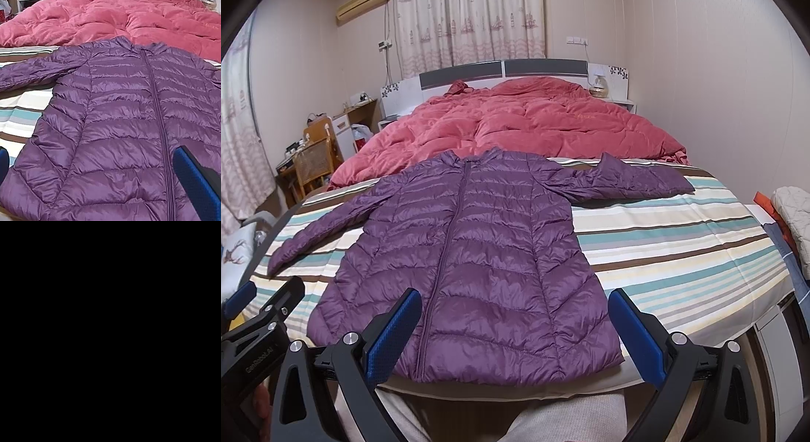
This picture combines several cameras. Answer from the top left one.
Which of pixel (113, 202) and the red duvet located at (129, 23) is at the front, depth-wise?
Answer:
pixel (113, 202)
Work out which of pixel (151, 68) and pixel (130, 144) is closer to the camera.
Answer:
pixel (130, 144)
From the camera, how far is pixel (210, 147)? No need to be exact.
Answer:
around 306 millimeters
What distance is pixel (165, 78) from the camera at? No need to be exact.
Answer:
around 482 millimeters
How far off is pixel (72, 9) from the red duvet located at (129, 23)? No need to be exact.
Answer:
around 351 millimeters
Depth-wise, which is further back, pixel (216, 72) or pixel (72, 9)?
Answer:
pixel (72, 9)
